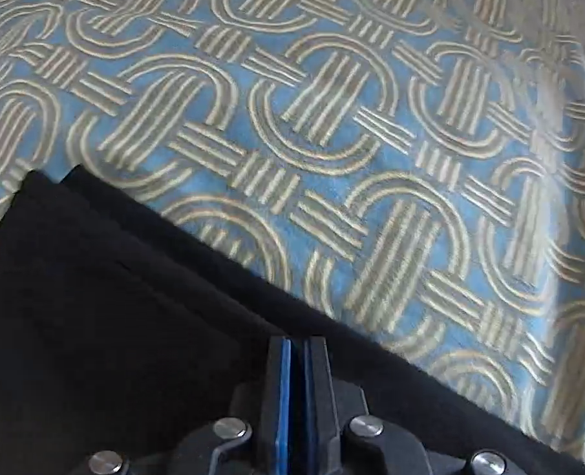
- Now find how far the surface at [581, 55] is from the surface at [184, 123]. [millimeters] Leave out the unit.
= 292
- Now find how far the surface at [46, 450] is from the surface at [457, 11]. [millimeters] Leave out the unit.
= 293
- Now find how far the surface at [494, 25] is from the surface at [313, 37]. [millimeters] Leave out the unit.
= 129
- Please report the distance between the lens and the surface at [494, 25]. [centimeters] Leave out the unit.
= 20
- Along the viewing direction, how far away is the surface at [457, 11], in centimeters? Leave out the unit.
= 20
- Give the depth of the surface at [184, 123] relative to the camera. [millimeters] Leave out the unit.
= 143
